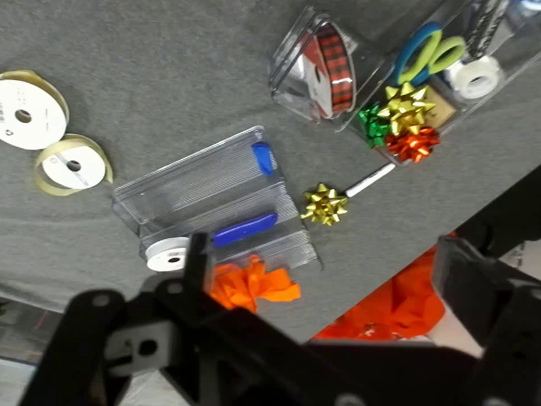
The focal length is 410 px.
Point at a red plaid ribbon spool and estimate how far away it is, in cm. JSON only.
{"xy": [337, 60], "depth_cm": 41.6}
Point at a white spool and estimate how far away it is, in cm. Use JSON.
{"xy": [474, 76], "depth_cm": 50.7}
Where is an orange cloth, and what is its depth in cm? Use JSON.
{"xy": [242, 285], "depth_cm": 64.7}
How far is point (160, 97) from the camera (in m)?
0.542
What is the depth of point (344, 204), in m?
0.690
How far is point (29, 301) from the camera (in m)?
0.793
